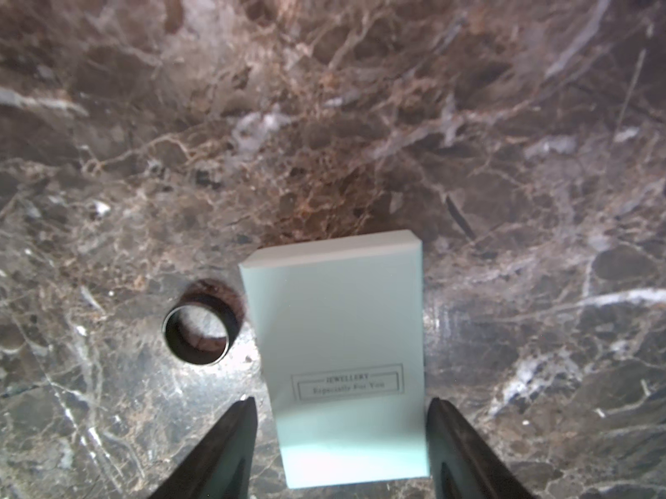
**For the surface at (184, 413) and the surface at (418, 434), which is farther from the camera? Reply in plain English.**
The surface at (184, 413), it's more distant.

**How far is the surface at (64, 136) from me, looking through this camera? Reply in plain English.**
The surface at (64, 136) sits about 8.8 cm away.

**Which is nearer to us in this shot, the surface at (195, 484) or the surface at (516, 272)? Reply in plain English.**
It's the surface at (195, 484).

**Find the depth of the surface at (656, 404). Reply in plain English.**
10.6 cm, roughly.

